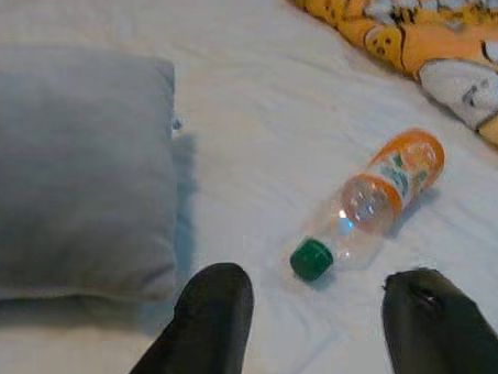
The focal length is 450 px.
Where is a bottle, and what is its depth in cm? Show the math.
Pixel: (347, 230)
Edges: (342, 187), (390, 226)
Apparent size = sqrt((390 - 342)^2 + (226 - 187)^2) = 62 px
Actual size ≈ 5.3 cm
Distance = focal length * actual size / apparent size = 450 * 5.3 / 62 = 38.5 cm
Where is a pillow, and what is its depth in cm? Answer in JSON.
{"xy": [52, 186], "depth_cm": 28.0}
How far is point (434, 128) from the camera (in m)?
0.537
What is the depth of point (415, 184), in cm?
39.6
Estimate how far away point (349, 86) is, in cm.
61.8
